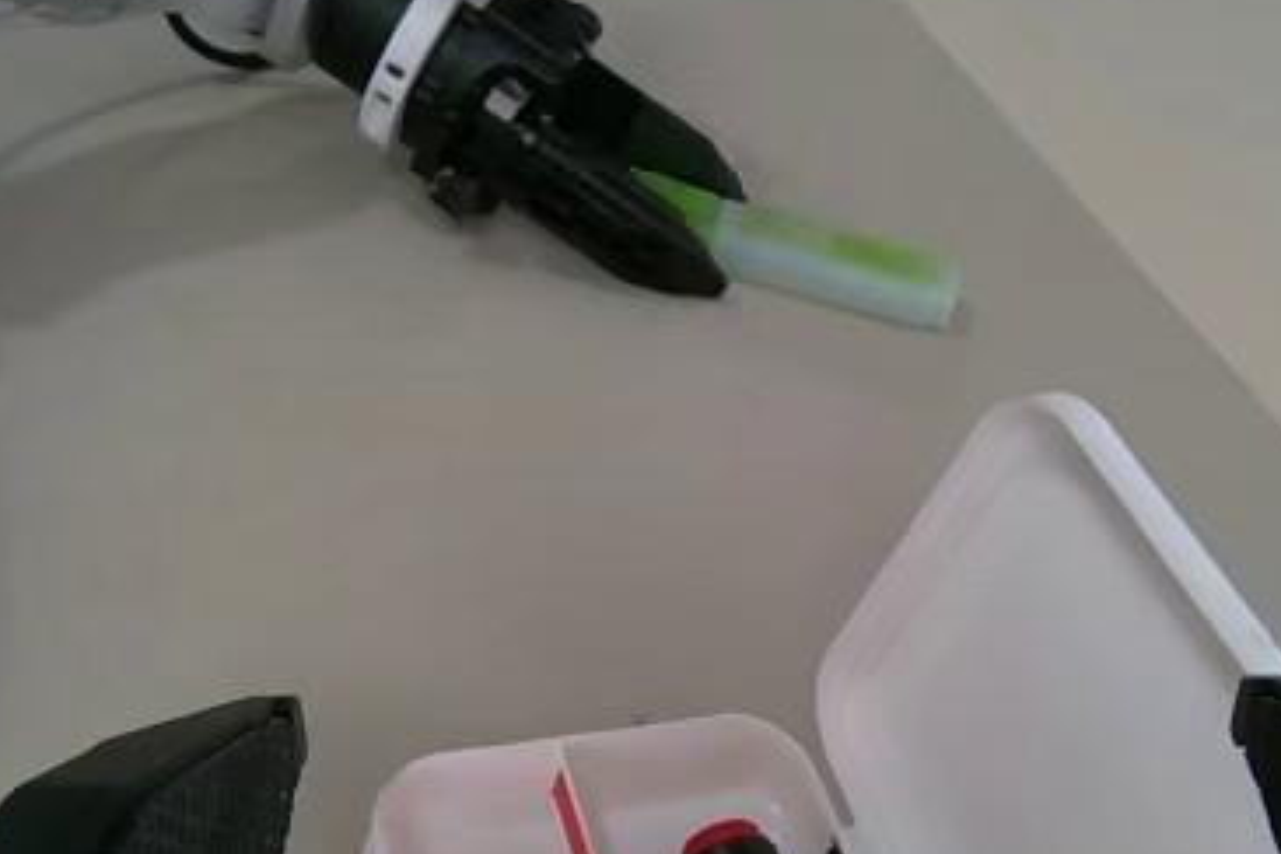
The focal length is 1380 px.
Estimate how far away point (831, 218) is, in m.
0.483
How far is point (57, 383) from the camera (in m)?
0.350
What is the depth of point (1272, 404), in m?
0.459
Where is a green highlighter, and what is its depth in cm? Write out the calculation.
Pixel: (768, 250)
Endpoints: (689, 225), (955, 299)
Apparent span = sqrt((955 - 689)^2 + (299 - 225)^2) = 276 px
Physical span ≈ 8.8 cm
Depth = focal length * physical span / apparent span = 1380 * 8.8 / 276 = 44.0 cm
